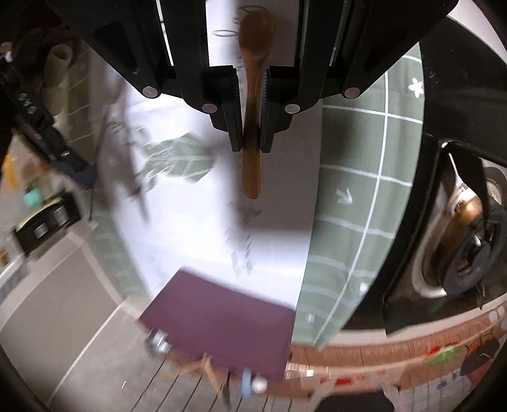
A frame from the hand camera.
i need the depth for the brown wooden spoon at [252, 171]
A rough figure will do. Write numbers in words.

Thirteen centimetres.

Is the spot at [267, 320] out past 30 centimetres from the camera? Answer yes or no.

No.

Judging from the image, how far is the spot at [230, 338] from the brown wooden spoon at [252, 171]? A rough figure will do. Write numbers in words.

Eighteen centimetres.

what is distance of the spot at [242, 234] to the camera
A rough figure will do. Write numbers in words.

Twenty centimetres.

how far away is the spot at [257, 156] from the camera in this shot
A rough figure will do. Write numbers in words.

Thirteen centimetres.

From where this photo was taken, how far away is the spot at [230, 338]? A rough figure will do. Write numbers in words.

Eighteen centimetres.

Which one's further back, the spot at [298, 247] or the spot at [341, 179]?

The spot at [298, 247].

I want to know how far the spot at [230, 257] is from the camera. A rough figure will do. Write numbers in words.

Twenty-two centimetres.

